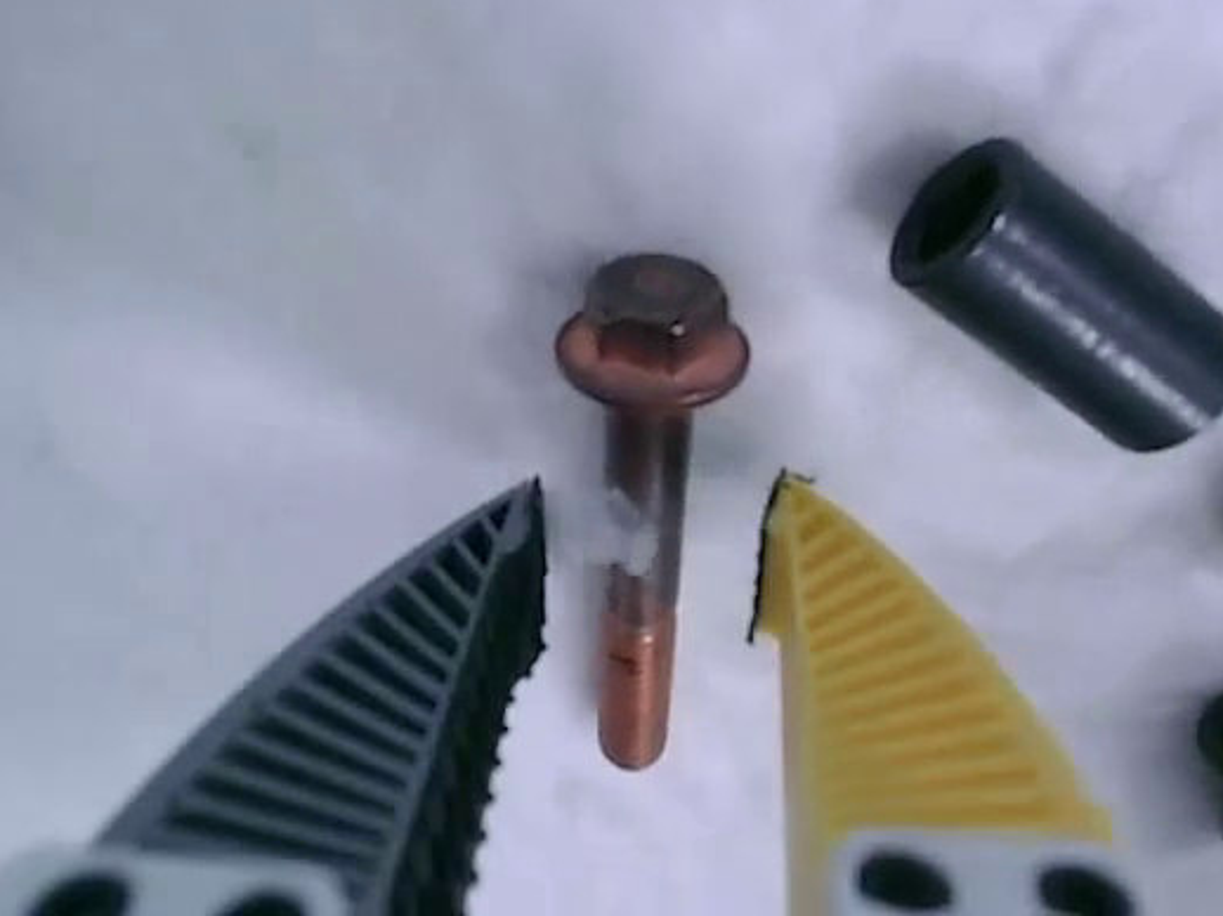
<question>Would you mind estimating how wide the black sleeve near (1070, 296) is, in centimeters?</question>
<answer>1.6 cm.</answer>
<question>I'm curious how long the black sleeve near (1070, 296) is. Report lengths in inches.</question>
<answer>1.4 in.</answer>
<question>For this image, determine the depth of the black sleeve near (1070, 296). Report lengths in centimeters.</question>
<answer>10.0 cm.</answer>
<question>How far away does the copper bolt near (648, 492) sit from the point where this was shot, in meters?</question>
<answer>0.119 m.</answer>
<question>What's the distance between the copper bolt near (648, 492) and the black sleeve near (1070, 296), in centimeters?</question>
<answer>4.8 cm.</answer>
